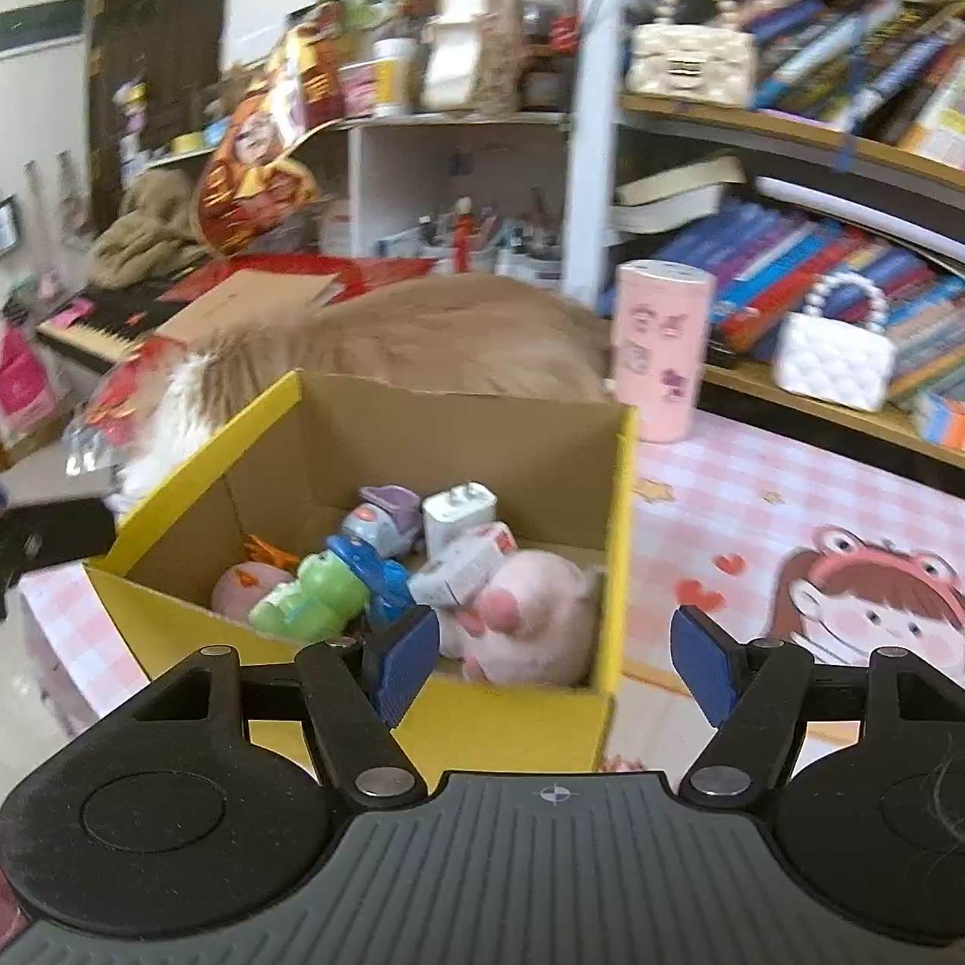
<question>Quick one: the pink cylinder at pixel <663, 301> wider than 20 cm?</question>
<answer>nope</answer>
<question>Determine whether the pink cylinder must move left or right to become horizontally centred in the image.</question>
<answer>left</answer>
<question>Horizontal direction for moving the cardboard box at pixel <281, 473> to the pink cylinder? (left/right)</question>
<answer>right</answer>
<question>is the pink cylinder down or up from the cardboard box at pixel <281, 473> in the frame</question>
<answer>up</answer>
